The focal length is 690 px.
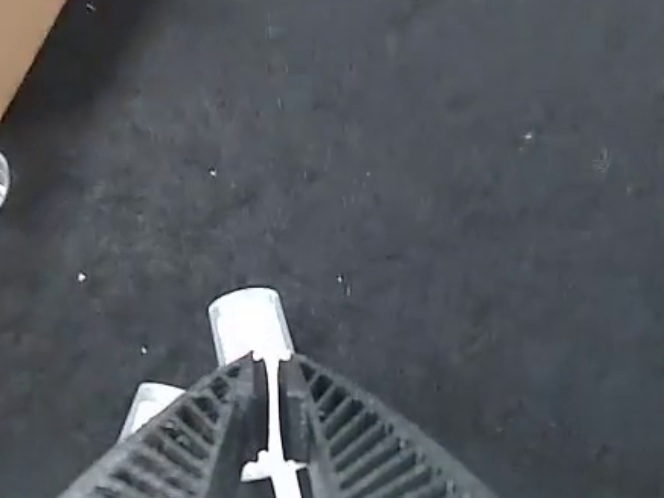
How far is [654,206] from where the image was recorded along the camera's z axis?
0.18 metres

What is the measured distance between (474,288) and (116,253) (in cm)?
9.1

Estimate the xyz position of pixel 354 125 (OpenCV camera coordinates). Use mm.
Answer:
(6, -34, 193)

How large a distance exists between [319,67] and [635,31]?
0.09 m

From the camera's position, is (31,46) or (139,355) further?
(31,46)

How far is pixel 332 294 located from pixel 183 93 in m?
0.07

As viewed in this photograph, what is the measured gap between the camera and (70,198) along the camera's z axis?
182mm

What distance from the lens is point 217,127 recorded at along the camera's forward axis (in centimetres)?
19.2

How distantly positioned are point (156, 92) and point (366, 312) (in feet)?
0.29

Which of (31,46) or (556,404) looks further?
(31,46)

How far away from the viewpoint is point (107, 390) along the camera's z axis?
0.16 meters

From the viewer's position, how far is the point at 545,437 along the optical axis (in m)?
0.16

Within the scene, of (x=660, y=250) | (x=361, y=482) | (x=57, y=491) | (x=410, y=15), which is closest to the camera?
(x=361, y=482)

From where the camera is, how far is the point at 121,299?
0.559ft

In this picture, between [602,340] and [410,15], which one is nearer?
[602,340]

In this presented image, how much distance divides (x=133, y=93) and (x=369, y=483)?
0.463 ft

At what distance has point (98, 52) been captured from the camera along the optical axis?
0.664 ft

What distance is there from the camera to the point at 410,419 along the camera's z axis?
0.16 metres

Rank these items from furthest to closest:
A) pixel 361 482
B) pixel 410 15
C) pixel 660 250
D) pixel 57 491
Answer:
pixel 410 15 > pixel 660 250 > pixel 57 491 > pixel 361 482

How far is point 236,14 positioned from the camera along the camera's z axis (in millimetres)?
208

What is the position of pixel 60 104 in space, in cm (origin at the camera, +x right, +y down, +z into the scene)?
(-7.6, -4.0, 19.4)

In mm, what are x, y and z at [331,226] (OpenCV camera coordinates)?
(0, -6, 180)

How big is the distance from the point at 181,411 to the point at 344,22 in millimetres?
137
